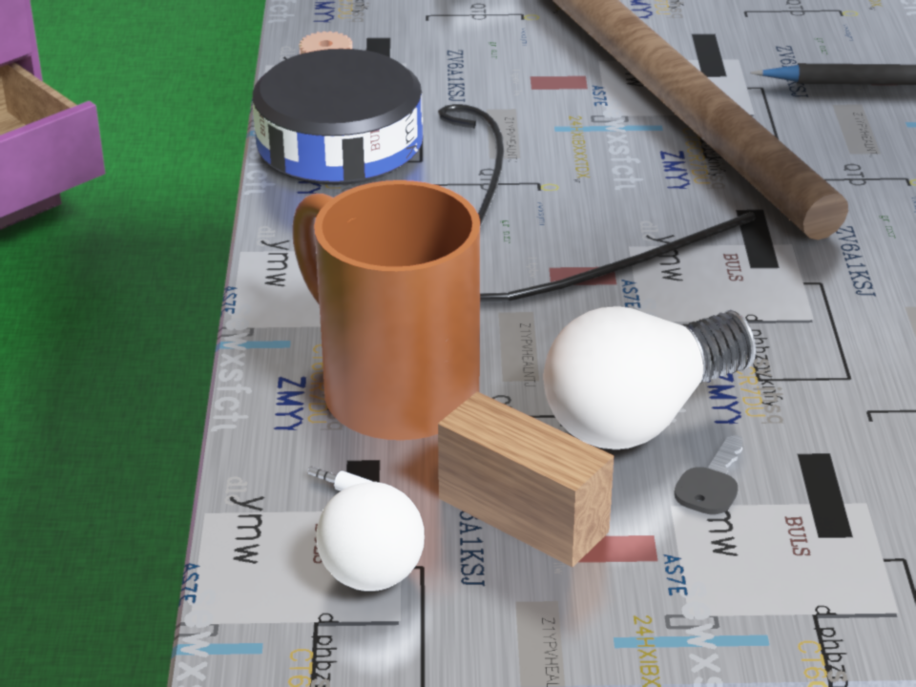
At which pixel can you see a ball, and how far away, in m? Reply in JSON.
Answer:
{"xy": [369, 536], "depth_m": 0.670}

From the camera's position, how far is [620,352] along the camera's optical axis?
725mm

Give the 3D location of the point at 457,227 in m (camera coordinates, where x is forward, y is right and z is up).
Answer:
(0.763, 0.000, 0.047)

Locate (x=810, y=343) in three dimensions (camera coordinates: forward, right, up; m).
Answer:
(0.817, 0.154, 0.000)

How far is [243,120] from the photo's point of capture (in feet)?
7.320

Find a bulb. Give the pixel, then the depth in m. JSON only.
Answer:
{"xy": [636, 370], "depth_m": 0.724}

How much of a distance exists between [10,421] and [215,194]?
0.431 meters

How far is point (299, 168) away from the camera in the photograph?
917 mm

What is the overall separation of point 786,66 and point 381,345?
36.7cm

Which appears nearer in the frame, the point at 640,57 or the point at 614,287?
the point at 614,287

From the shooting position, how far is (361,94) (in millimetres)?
925

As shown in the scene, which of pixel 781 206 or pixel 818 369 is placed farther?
pixel 781 206

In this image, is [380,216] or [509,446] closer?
[509,446]

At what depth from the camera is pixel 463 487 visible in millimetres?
723

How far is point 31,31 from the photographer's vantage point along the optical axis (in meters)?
1.954

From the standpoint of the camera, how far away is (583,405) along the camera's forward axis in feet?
2.391

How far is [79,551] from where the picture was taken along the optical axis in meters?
1.633

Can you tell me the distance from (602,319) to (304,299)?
0.168 m
